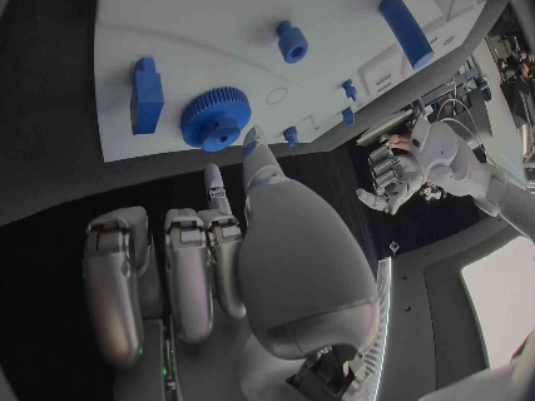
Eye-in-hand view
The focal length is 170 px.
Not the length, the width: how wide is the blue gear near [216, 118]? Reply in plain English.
Maybe 5.5 centimetres.
